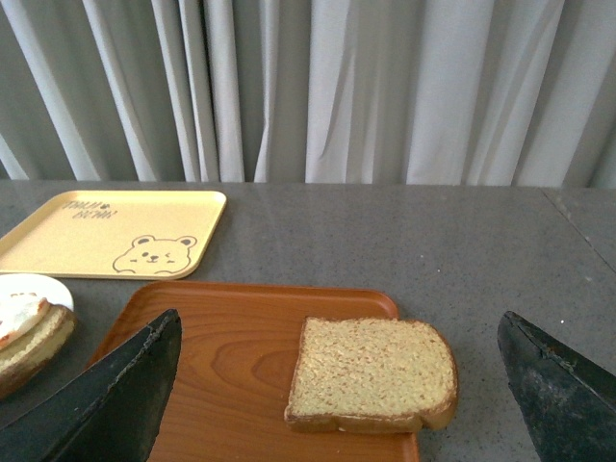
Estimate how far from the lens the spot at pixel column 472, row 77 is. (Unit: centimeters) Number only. 56.2
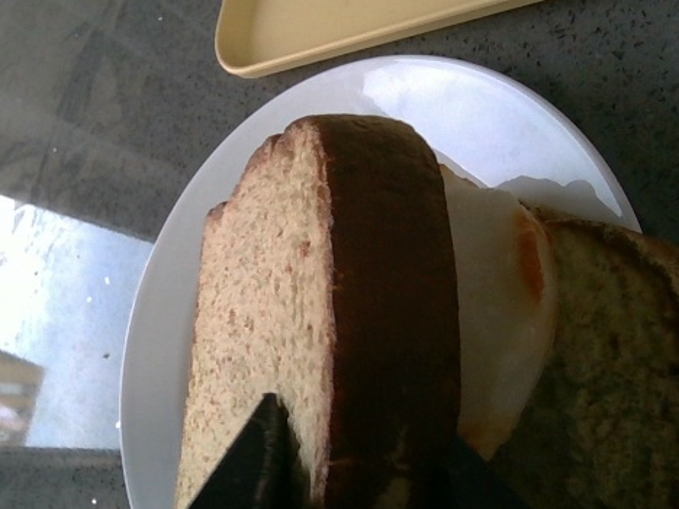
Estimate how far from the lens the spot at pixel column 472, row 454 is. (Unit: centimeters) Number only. 7.9
